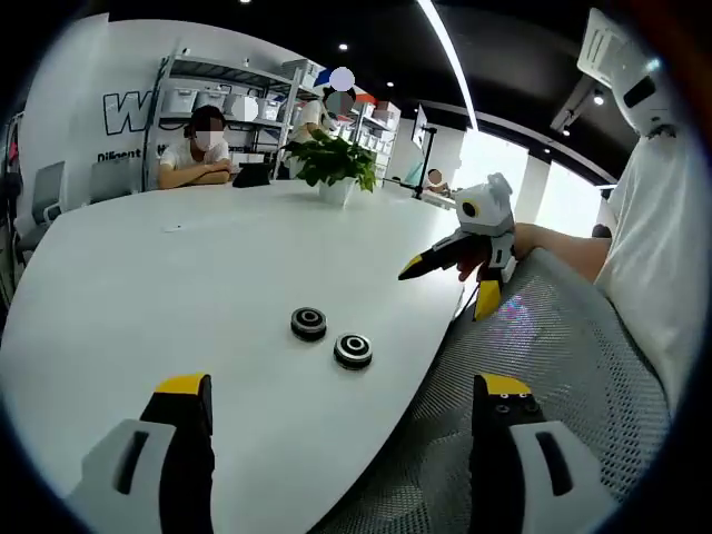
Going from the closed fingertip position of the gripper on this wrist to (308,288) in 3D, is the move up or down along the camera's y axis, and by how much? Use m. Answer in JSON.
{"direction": "up", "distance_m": 0.031}

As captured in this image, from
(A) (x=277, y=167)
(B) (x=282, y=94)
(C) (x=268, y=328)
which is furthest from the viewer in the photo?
(B) (x=282, y=94)

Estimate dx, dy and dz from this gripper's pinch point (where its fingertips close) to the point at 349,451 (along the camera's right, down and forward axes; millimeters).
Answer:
(-5, 91, 39)

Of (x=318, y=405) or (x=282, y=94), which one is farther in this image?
(x=282, y=94)

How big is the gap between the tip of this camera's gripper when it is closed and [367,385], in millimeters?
125

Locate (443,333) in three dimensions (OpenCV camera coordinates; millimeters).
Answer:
(140, 94, 330)

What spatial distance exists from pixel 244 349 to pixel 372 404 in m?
0.145

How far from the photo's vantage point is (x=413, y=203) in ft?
5.409

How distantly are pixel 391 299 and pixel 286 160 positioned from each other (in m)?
1.512

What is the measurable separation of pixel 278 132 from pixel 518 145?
535.7 centimetres

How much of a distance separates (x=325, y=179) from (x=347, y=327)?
0.742 meters

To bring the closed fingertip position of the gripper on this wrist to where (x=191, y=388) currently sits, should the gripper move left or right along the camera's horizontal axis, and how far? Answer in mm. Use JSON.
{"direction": "left", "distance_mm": 75}

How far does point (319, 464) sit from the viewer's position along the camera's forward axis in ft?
0.453

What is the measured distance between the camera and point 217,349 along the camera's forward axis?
21.3 cm

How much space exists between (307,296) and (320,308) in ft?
0.105

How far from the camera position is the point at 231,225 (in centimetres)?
53.1

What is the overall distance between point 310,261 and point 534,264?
1.278 feet

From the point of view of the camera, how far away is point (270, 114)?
201.9cm

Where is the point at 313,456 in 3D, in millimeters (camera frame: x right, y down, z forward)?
(-31, 148, 144)

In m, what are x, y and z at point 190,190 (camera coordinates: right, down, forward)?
(-0.677, -0.339, 0.784)

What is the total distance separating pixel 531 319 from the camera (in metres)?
0.209

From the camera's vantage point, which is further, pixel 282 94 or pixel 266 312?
pixel 282 94

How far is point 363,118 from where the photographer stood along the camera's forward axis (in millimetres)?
3467

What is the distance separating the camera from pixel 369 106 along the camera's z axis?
3.319 m

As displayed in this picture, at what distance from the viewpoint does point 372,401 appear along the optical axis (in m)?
0.207

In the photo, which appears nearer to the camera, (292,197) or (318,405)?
(318,405)

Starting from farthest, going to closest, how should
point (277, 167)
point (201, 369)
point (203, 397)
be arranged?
1. point (277, 167)
2. point (201, 369)
3. point (203, 397)
